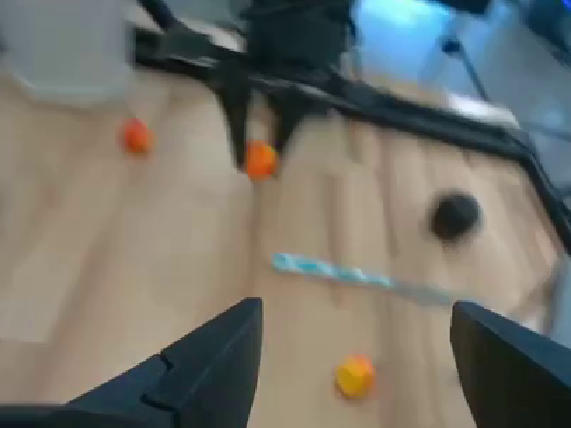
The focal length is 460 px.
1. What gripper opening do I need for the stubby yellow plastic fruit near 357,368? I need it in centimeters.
Probably around 2.9 cm.
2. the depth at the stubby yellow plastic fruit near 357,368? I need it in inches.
It's about 13.7 in away.
